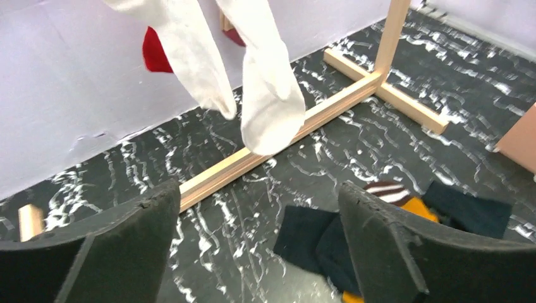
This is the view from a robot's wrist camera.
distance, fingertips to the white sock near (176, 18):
0.136 m
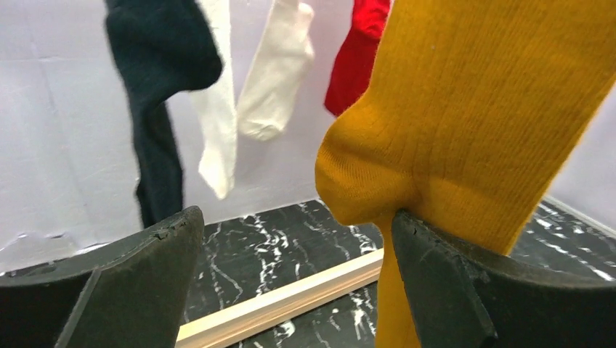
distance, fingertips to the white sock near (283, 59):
0.238 m
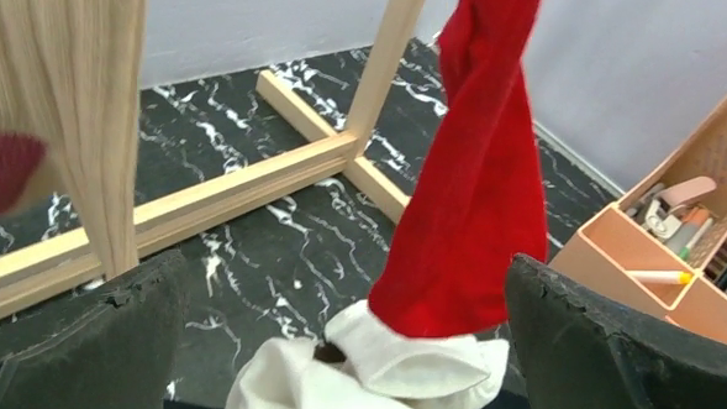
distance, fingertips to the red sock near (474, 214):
0.080 m
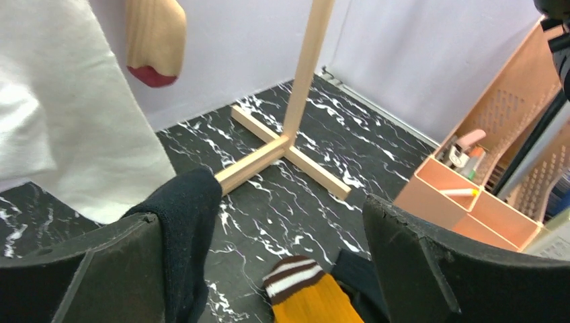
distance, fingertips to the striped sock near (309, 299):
0.202 m
